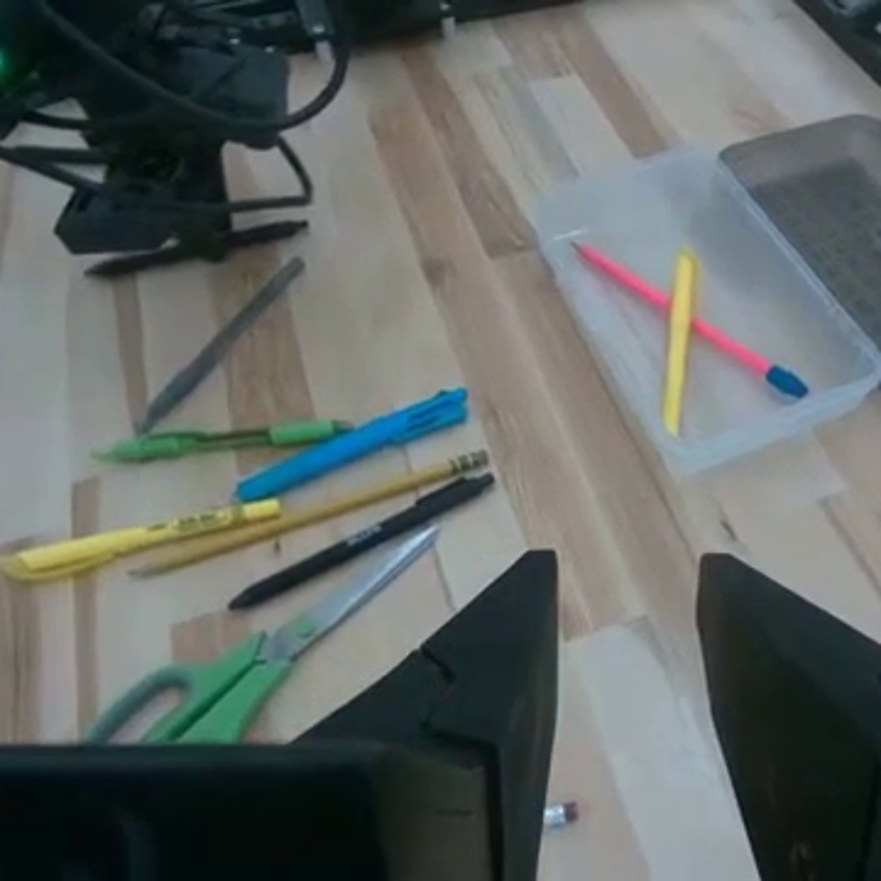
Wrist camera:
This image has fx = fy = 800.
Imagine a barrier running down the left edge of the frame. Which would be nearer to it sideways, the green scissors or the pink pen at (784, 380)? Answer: the green scissors
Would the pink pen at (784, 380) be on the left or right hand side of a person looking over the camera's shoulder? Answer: right
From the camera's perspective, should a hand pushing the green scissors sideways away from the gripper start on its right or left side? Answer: right
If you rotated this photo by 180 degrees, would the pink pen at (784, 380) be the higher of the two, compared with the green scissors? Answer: no
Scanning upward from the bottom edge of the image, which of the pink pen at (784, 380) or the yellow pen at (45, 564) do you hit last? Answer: the pink pen
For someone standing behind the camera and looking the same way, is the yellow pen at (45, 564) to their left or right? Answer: left
